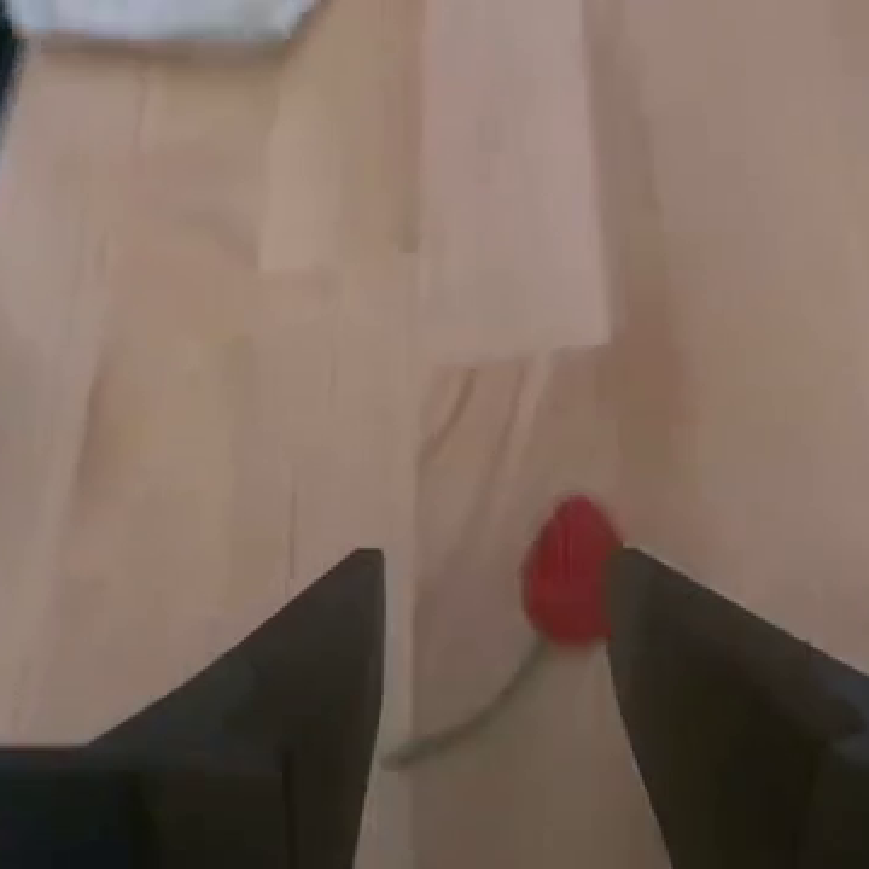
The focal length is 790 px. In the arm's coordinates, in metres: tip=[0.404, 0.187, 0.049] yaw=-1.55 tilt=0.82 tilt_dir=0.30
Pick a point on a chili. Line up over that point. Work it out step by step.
Chili: pixel (570, 575)
Going straight down, the gripper lands at: (563, 638)
Offset right in the picture ≈ 0.003 m
Offset up in the picture ≈ 0.011 m
Picture right, in the arm's axes = (cos(yaw), sin(yaw)) = (cos(-1.55), sin(-1.55)) = (0.021, -1.000)
Picture up, in the arm's axes = (-sin(yaw), cos(yaw)) = (1.000, 0.021)
Move = offset right × picture right + offset up × picture up = 0.003 × (0.021, -1.000) + 0.011 × (1.000, 0.021) = (0.011, -0.003) m
Goal = tip + move = (0.404, 0.187) + (0.011, -0.003) = (0.415, 0.184) m
Length of the move = √(0.011² + (-0.003)²) = 0.011 m
Lined up before the move (within 0.02 m)? 0.011 < 0.02, so yes
